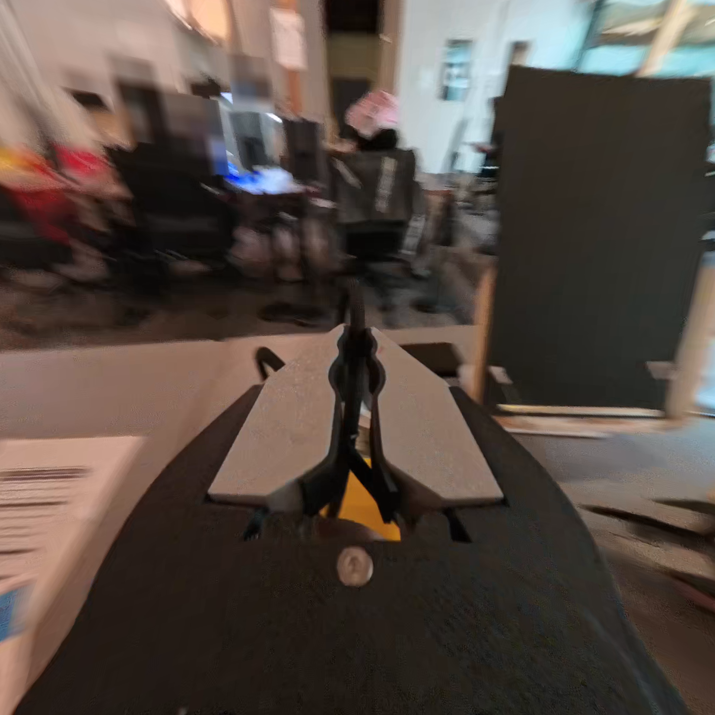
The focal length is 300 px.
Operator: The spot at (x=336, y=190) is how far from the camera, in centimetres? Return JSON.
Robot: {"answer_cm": 162.0}
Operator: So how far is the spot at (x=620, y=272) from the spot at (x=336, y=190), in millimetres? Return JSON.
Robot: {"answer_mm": 1524}
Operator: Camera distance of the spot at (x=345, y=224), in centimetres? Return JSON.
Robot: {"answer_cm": 185.9}
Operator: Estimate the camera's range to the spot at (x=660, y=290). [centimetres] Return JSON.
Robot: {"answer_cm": 40.5}
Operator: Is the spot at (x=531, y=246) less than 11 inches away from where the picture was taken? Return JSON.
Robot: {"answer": false}
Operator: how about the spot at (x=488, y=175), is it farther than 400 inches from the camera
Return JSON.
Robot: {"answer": false}
